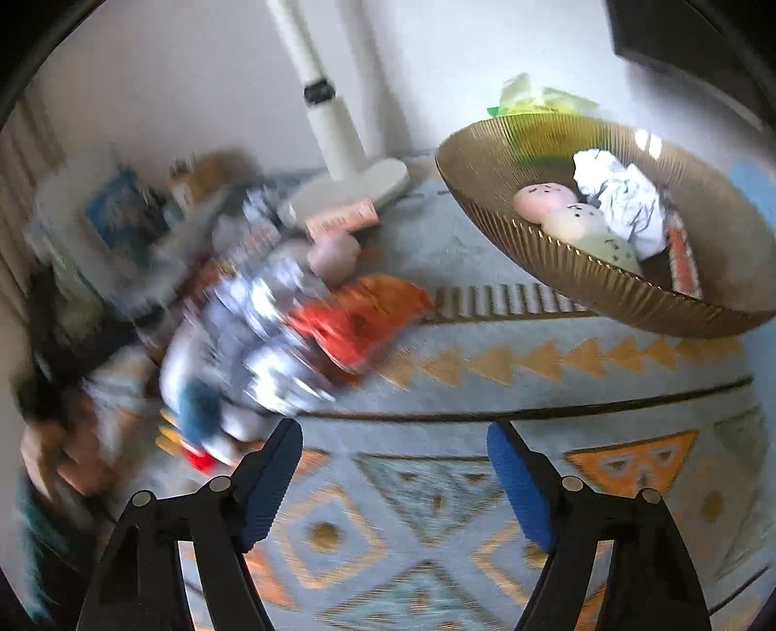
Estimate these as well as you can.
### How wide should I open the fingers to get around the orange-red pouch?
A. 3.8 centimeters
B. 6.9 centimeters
A

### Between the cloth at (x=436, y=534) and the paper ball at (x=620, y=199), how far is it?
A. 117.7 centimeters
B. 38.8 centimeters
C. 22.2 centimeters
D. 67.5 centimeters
C

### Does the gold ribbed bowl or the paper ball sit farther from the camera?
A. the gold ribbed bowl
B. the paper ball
B

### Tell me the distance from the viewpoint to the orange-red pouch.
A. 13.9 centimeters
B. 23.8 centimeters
A

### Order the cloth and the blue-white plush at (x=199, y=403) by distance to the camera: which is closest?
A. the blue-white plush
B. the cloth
B

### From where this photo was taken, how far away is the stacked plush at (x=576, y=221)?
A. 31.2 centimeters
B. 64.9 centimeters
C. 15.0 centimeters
C

